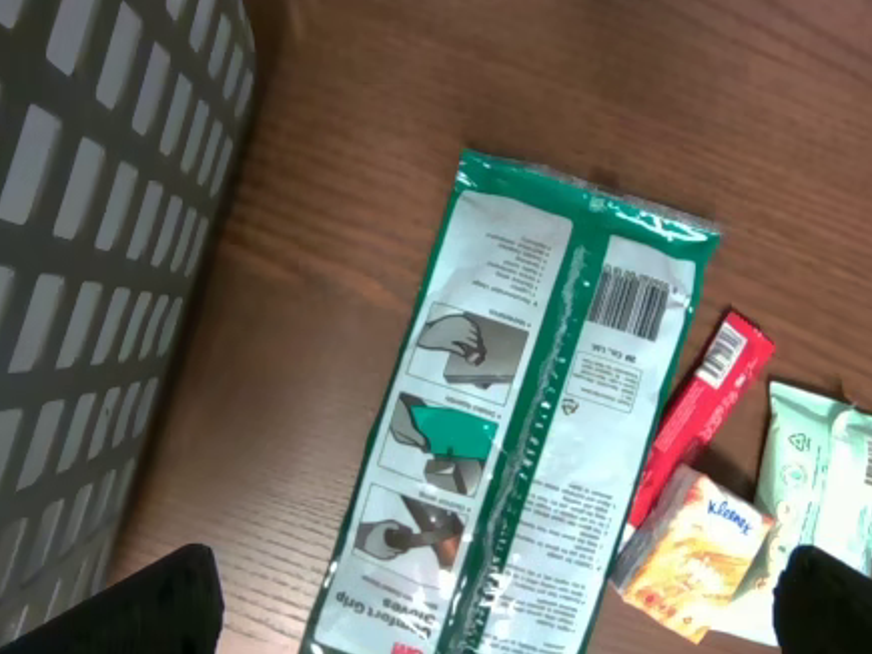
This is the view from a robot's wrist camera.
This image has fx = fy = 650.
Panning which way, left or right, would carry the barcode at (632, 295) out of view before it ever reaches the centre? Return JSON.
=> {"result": "left"}
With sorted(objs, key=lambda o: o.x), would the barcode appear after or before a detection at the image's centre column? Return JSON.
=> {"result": "after"}
